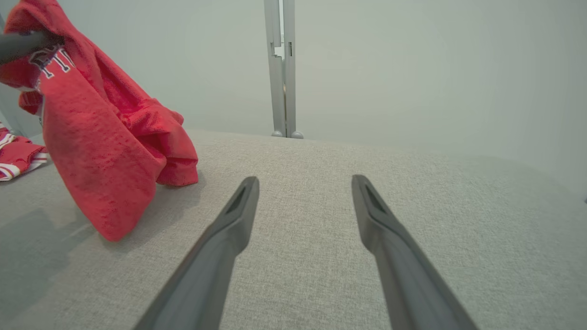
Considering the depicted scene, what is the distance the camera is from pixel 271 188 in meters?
0.302

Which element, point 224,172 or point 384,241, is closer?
point 384,241

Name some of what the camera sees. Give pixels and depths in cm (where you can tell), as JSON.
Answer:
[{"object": "striped cloth", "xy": [12, 155]}, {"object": "garment", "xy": [101, 137], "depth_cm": 19.6}]

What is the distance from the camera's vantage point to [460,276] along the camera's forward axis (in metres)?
0.201

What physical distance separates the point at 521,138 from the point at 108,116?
903mm

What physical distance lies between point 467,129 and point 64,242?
2.807 feet

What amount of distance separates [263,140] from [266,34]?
354 mm

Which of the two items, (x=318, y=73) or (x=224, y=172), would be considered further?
(x=318, y=73)

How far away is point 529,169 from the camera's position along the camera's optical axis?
14.36 inches

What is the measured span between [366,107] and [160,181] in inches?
22.36

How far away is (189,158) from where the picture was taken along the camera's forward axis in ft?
0.923

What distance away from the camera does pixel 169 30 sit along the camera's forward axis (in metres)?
0.675

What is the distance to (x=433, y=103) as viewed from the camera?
0.631 m

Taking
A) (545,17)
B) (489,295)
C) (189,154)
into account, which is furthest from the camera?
(545,17)

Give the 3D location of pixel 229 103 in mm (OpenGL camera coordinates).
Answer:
(-205, 199, -757)

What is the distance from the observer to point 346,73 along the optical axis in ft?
2.092

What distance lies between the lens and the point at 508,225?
0.251m

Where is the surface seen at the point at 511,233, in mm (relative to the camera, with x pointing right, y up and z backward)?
(235, -74, -242)
